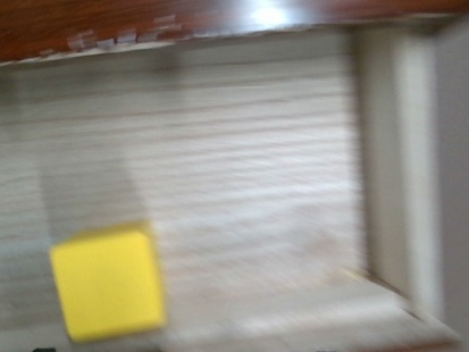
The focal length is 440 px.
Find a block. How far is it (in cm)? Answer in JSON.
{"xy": [107, 274], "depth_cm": 23.4}
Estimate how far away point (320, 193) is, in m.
0.296
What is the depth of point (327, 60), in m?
0.289
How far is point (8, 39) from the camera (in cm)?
19.0
